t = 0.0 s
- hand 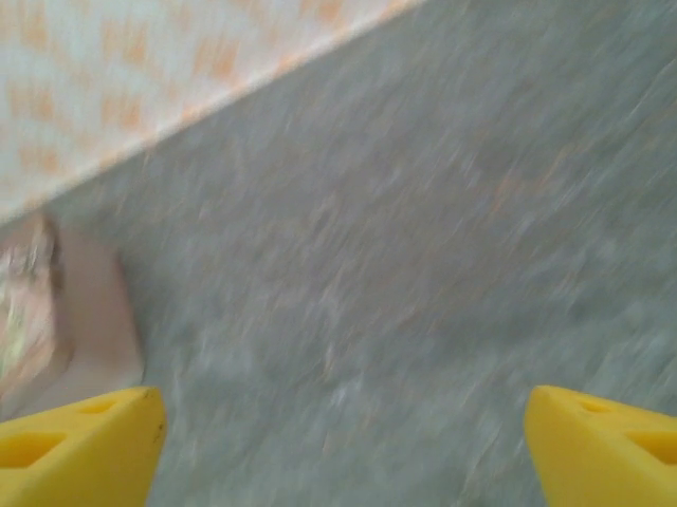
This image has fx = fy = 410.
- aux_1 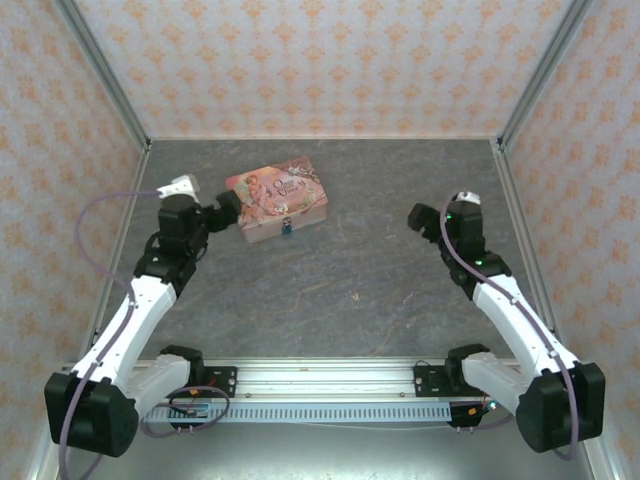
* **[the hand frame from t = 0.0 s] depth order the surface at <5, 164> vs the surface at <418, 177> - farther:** The surface at <5, 164>.
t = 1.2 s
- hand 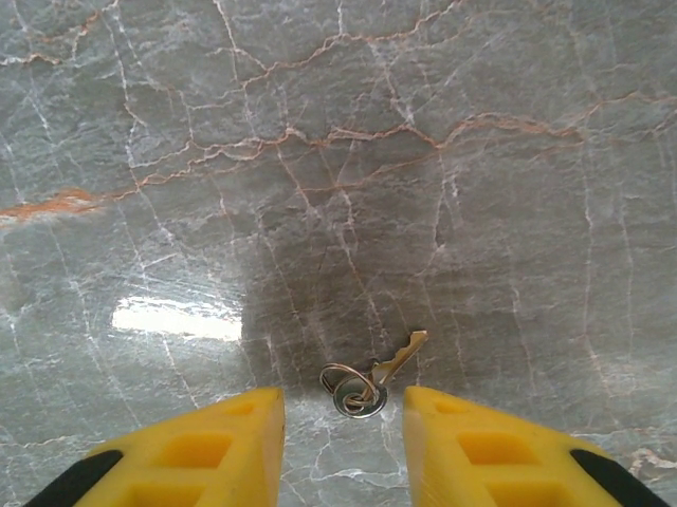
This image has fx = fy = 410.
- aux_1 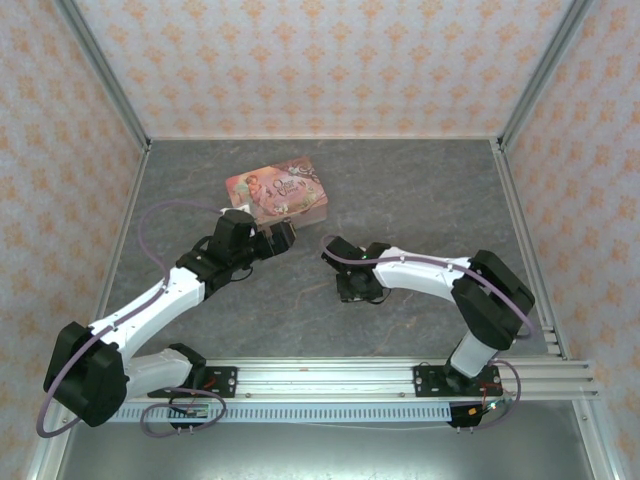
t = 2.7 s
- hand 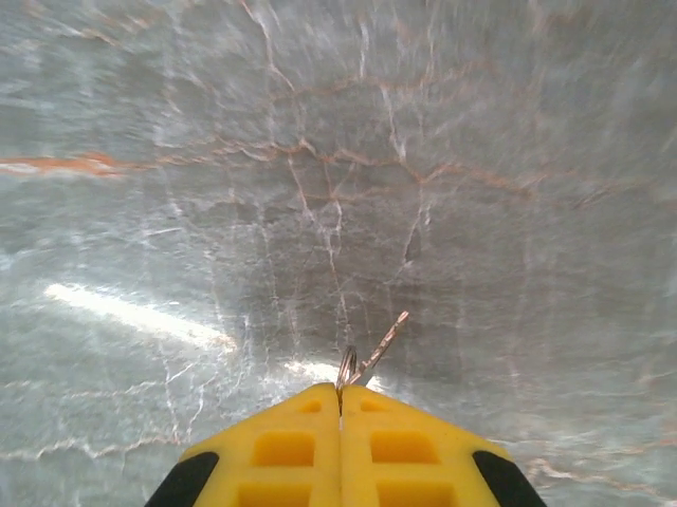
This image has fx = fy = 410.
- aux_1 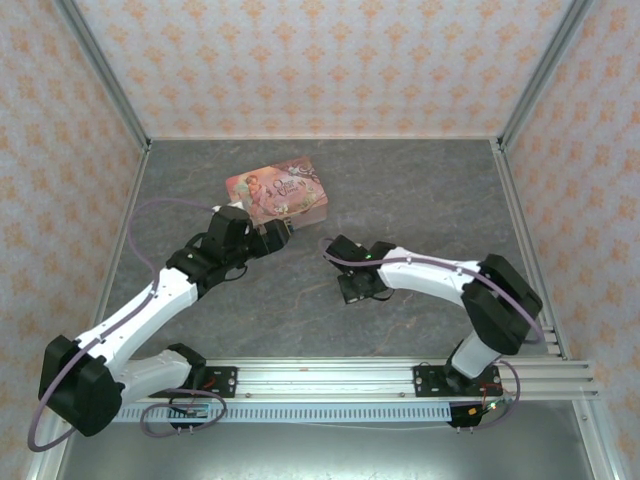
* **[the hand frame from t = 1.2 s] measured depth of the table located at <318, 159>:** 93 mm.
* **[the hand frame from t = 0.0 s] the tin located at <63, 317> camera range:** 308 mm.
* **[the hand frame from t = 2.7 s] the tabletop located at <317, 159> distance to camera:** 110 mm.
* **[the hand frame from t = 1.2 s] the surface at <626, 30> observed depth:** 84 mm.
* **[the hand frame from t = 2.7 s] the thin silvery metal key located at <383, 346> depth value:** 121 mm.
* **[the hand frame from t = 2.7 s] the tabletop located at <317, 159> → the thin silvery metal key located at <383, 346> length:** 57 mm.
